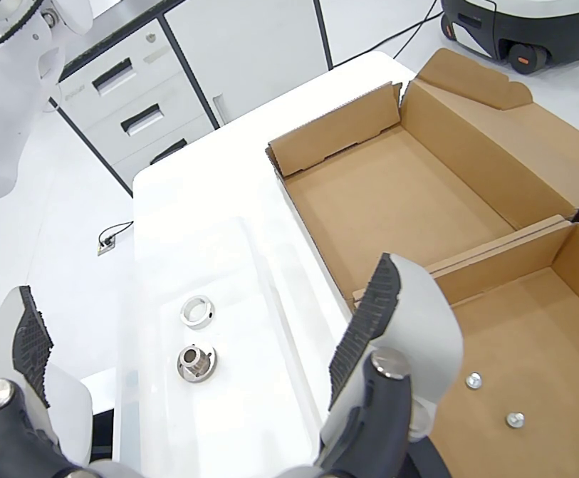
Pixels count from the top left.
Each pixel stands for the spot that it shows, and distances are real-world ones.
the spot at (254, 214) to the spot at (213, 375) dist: 26.9 cm
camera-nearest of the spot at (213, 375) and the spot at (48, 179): The spot at (213, 375)
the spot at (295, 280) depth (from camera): 47.2 cm
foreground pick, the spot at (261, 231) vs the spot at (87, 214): The spot at (261, 231)
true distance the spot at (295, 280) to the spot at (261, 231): 11.6 cm
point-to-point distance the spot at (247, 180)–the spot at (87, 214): 185.9 cm
